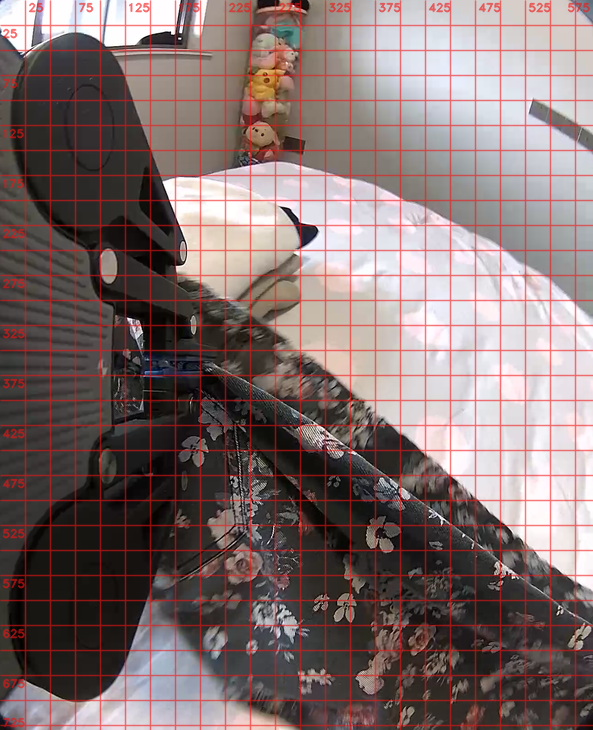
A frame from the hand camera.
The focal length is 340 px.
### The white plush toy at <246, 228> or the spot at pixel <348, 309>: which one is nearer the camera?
the white plush toy at <246, 228>

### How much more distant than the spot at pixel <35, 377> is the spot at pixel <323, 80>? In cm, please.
122.2 centimetres

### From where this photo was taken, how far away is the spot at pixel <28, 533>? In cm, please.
3.8 centimetres

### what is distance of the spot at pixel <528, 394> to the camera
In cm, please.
38.2 centimetres

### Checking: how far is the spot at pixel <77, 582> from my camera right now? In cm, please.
4.4 centimetres

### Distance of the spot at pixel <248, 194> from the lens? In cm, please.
38.5 centimetres

